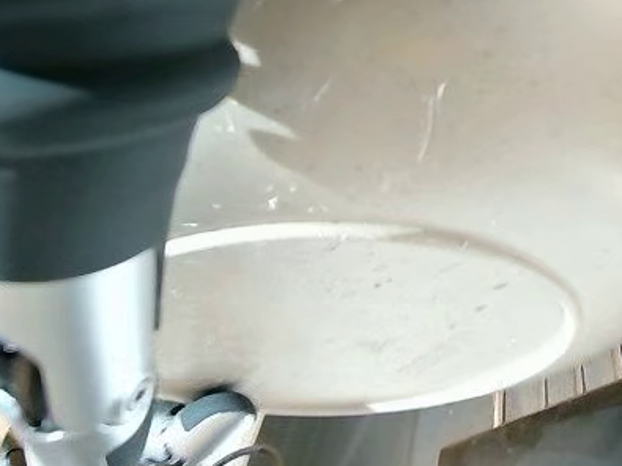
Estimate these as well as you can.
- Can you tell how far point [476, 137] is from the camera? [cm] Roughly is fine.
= 8
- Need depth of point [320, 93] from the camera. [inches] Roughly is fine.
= 3
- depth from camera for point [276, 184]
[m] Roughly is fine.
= 0.08
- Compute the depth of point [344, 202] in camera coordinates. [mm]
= 80
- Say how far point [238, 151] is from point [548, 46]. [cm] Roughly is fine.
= 5
